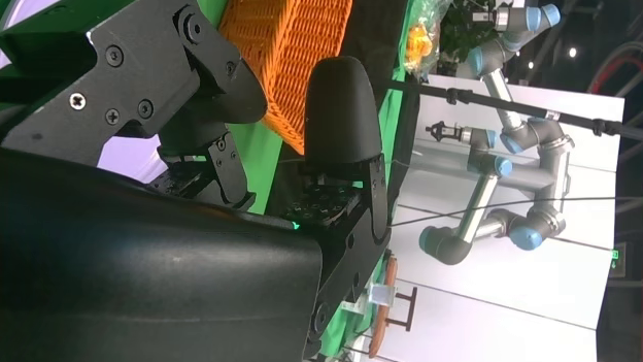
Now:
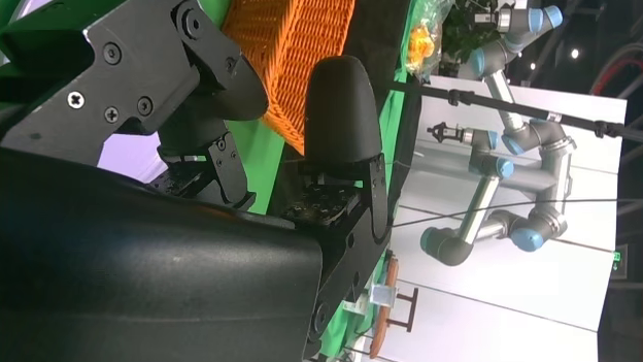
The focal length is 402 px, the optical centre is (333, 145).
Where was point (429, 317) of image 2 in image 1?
[428, 316]
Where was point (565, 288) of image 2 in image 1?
[563, 286]
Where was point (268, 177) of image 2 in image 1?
[266, 177]
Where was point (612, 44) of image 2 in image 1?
[610, 43]
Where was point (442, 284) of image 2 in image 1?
[441, 283]
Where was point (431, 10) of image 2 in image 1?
[429, 9]
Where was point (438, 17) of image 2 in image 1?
[436, 15]
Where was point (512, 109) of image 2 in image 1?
[510, 108]
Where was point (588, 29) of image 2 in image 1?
[586, 28]
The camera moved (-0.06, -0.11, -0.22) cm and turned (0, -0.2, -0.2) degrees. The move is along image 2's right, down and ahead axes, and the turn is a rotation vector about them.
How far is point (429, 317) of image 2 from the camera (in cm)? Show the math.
Match in image 1: (428, 316)
Lens distortion: small
With the camera's turn undone = (428, 316) rotated by (0, 0.2, 0.2) degrees = (429, 316)
Disparity in y = 316 - 317 = -1 px, too small to triangulate
Depth by eye: about 187.1 cm
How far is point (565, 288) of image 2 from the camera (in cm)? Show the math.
Match in image 1: (563, 286)
Lens distortion: small
With the camera's turn undone = (563, 286) rotated by (0, 0.2, 0.2) degrees = (564, 287)
Disparity in x = 564 - 565 = -1 px, too small to triangulate
Depth by eye: about 172.6 cm
